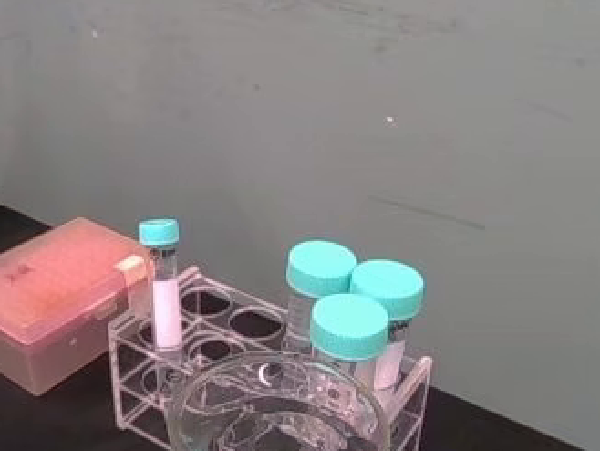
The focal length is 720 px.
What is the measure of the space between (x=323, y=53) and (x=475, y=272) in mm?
269

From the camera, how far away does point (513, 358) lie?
0.768m

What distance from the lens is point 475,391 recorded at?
0.808 metres

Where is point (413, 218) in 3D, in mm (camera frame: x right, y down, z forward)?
(115, -8, 760)

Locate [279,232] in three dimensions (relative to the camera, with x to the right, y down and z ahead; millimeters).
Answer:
(-26, 9, 863)

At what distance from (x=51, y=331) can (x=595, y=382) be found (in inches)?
21.27

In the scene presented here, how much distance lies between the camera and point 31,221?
62.2 cm

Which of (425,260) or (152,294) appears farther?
(425,260)

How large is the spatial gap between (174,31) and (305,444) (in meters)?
0.738

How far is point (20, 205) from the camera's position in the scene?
1.134 meters

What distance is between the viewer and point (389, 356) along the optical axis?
350 millimetres

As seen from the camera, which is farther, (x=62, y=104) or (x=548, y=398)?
(x=62, y=104)

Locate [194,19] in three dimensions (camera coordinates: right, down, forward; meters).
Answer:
(-0.120, -0.233, 0.800)

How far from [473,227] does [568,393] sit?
0.194 meters

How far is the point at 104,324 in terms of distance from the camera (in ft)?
1.514

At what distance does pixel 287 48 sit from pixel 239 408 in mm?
642

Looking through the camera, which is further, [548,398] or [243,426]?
[548,398]

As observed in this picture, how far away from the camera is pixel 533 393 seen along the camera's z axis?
30.35 inches

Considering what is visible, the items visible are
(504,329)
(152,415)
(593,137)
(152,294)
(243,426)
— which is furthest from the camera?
(504,329)

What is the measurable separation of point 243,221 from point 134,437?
19.37 inches

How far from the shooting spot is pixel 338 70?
2.406ft

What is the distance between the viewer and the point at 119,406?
1.332 feet

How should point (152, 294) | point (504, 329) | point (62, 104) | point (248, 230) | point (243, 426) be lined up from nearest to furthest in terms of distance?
1. point (243, 426)
2. point (152, 294)
3. point (504, 329)
4. point (248, 230)
5. point (62, 104)
